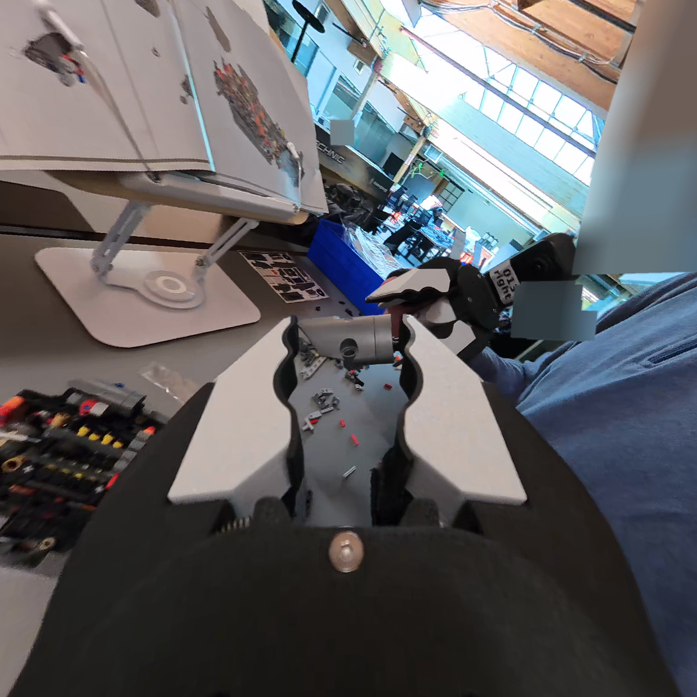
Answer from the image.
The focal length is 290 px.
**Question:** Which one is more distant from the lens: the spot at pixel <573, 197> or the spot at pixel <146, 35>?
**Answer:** the spot at pixel <573, 197>

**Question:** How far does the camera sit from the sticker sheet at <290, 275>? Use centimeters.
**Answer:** 64.8 centimeters

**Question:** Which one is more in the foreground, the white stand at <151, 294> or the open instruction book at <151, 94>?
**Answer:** the open instruction book

